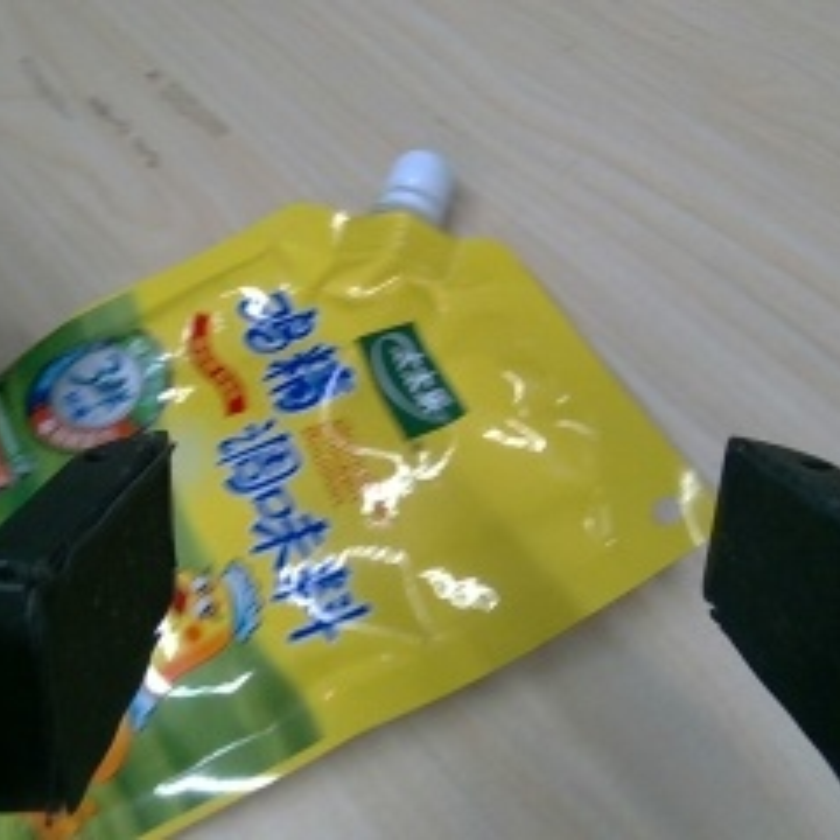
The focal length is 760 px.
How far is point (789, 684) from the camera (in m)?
0.08
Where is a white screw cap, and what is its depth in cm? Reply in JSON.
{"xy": [421, 183], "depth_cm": 22.7}
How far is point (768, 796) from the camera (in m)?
0.16
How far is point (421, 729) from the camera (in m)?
0.18
